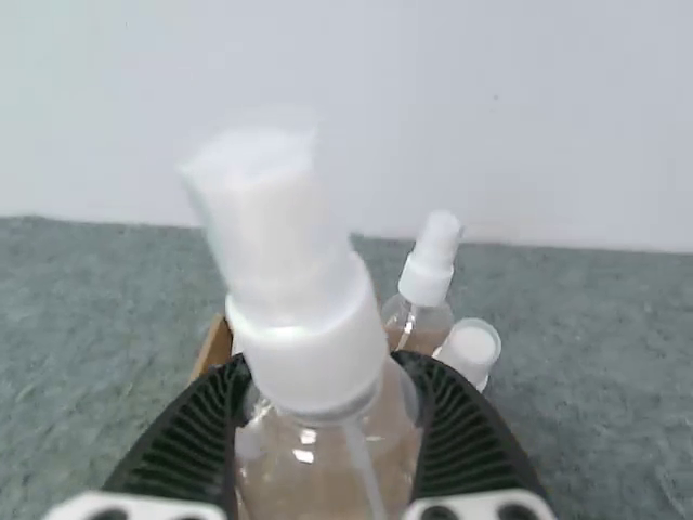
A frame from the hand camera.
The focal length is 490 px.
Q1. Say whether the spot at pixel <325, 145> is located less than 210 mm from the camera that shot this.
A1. no

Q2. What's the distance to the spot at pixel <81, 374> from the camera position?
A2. It's roughly 13.1 in from the lens.

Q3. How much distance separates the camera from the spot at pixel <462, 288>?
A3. The depth is 15.0 in.

